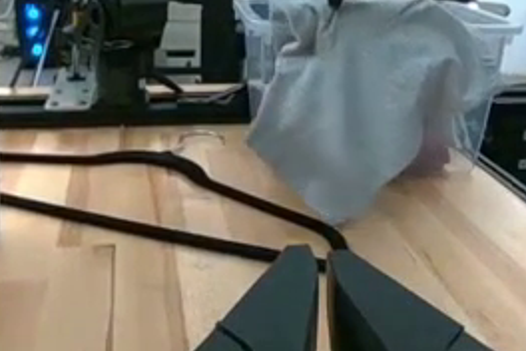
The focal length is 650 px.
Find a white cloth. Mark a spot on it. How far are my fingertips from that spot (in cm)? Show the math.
Where the fingertips would meet: at (322, 274), depth ~ 11.0 cm
White cloth: at (383, 72), depth ~ 57.6 cm
Forward = object depth - fingertip depth = 57.6 - 11.0 = 46.6 cm
Right of the fingertips ~ 9.8 cm
Down from the fingertips ~ -9.8 cm
Straight-line distance = sqrt(forward**2 + right**2 + down**2) = sqrt(46.6**2 + 9.8**2 + (-9.8)**2) = 48.6 cm
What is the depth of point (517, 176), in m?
0.84
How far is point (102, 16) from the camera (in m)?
0.71
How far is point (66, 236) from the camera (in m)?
0.48
